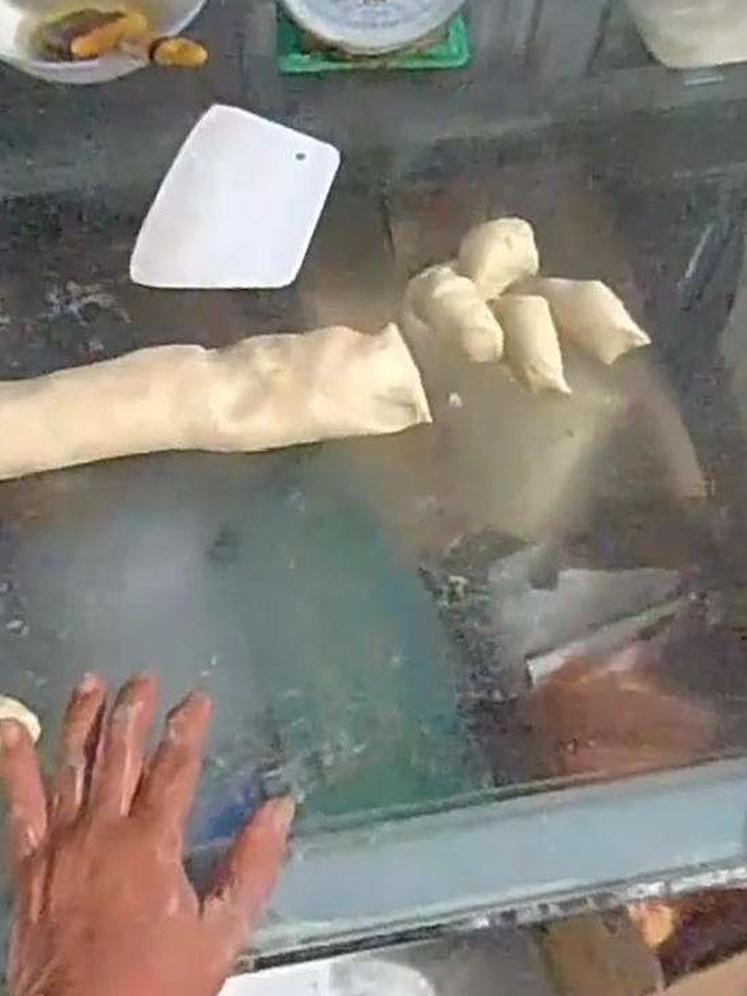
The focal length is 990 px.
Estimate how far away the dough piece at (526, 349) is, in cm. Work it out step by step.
Endpoints: (518, 293), (540, 391)
Physical size: about 5.4 cm
Apparent size = sqrt((540 - 518)^2 + (391 - 293)^2) = 100 px
Depth = focal length * physical size / apparent size = 990 * 5.4 / 100 = 53.5 cm
